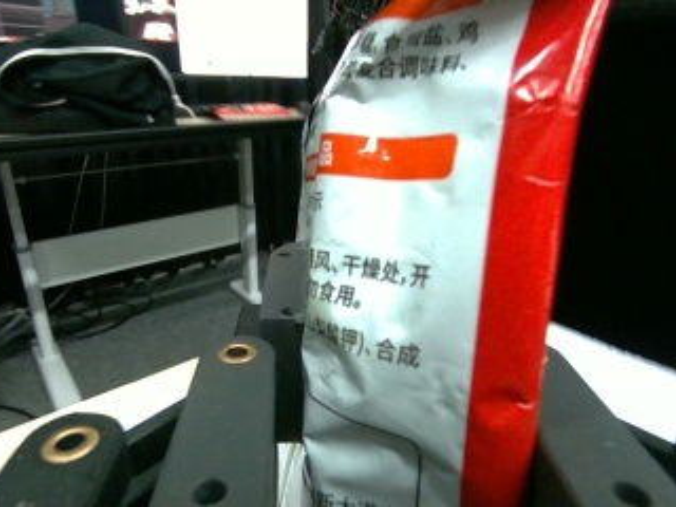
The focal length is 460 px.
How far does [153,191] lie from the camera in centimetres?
168.5

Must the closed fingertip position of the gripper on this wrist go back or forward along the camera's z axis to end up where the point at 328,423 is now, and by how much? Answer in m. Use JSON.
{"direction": "back", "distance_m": 0.044}

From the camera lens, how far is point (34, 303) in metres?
1.301

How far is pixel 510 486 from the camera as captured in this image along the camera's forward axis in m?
0.061

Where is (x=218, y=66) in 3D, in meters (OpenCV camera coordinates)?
(-0.387, -0.603, 1.457)

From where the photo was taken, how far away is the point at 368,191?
0.065m

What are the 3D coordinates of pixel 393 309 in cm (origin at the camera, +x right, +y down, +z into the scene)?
(0.8, 0.8, 6.4)

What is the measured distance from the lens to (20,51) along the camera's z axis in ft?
2.754

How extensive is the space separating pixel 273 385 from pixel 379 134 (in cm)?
4.0

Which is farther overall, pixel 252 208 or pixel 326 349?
pixel 252 208

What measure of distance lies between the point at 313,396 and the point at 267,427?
0.012m

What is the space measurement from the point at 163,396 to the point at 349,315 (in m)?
0.326

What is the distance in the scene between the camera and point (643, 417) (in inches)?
12.15

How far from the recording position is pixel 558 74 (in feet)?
0.176

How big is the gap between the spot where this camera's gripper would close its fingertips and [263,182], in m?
2.048

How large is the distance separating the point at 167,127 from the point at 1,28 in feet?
2.132

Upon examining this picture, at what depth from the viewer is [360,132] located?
0.066 metres

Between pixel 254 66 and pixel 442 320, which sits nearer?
pixel 442 320

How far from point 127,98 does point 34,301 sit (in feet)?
2.449

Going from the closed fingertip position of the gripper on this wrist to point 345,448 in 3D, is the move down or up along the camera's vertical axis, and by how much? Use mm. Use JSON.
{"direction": "down", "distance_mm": 22}

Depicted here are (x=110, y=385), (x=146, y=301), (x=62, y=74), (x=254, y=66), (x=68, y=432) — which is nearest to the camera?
(x=68, y=432)

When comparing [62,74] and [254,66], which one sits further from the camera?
[254,66]

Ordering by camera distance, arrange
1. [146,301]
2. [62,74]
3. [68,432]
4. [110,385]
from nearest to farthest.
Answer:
[68,432] → [62,74] → [110,385] → [146,301]

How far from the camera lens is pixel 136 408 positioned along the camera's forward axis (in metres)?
0.330

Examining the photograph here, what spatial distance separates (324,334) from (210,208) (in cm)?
184.6

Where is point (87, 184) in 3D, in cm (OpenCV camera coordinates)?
(-86.8, -23.8, 154.0)

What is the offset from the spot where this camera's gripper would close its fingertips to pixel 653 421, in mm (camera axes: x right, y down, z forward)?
(200, 101, 191)
